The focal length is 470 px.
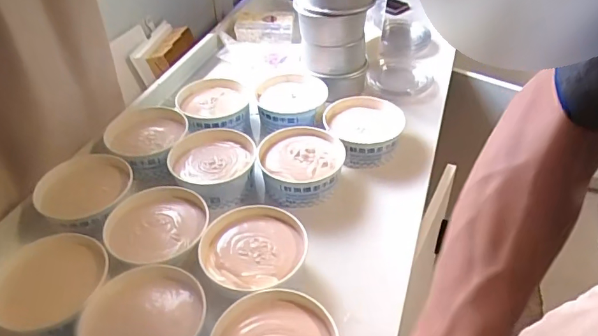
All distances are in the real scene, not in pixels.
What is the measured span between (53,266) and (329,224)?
44.3cm

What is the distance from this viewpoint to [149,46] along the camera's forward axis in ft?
4.026

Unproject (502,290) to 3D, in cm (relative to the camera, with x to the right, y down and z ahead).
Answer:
(12.2, 7.4, 27.9)

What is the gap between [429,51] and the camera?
127.5 centimetres

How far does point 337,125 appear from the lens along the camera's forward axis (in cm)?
91.6

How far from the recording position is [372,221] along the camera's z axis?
2.823 feet

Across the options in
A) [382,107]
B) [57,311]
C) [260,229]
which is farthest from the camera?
[382,107]

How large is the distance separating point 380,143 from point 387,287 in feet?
0.864

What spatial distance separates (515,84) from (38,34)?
115.6 centimetres

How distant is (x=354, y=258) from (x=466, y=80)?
0.664 m

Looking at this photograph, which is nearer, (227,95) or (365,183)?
(365,183)

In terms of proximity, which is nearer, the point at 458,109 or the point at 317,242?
the point at 317,242

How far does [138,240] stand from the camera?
709 mm

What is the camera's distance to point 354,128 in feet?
2.994

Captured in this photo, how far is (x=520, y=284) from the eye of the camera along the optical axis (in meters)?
0.283

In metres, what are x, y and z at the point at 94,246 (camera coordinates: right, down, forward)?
(-0.310, 0.119, 0.704)

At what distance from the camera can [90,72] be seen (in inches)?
38.69

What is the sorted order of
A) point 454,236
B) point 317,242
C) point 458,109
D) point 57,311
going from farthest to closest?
point 458,109, point 317,242, point 57,311, point 454,236

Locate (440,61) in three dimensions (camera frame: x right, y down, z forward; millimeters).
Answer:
(376, -284, 1237)

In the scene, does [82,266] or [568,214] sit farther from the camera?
[82,266]

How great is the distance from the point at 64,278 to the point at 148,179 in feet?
0.901

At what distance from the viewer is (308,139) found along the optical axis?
0.880 meters

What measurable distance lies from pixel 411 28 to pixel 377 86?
0.299m
